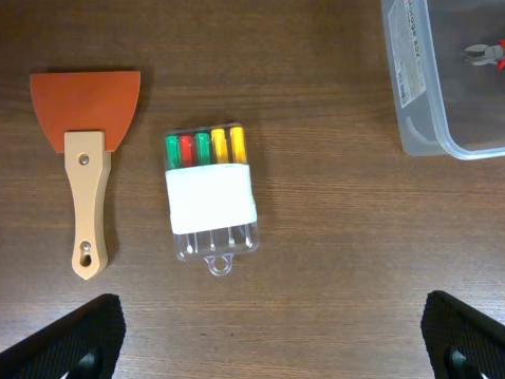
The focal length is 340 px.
Q: Which side of the wooden handle would you tap to send it away from the middle of the picture, right or left?
A: right
Q: During a right-to-left gripper sweep in the camera's view, is the wooden handle reached before or after the gripper's present spot?
A: after
Q: If each half of the frame held a separate inventory, which half's inventory, left or right, would contain the matt orange blade?
A: left
Q: If the matt orange blade were pushed directly toward the centre of the photo, which way would it move in the image, left or right?
A: right
